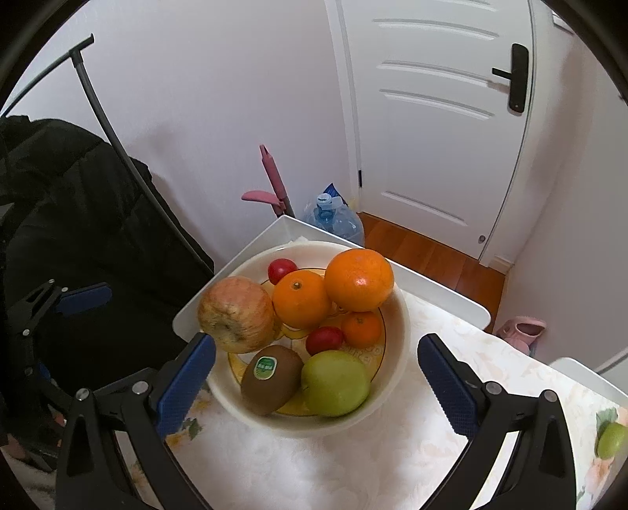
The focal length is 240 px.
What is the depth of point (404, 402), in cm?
17.8
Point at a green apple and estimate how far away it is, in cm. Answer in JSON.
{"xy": [334, 379], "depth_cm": 15.5}
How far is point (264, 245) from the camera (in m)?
0.286
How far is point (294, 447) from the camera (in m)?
0.167
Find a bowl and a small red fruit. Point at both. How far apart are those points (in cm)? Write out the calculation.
Bowl: at (308, 254), depth ≈ 26.6 cm
Small red fruit: at (280, 268), depth ≈ 25.2 cm
Difference across the image ≈ 3.4 cm
Depth difference = 26.6 − 25.2 = 1.4 cm
Straight-line distance = √(difference across the image² + depth difference²) = √(3.4² + 1.4²) = 3.7 cm
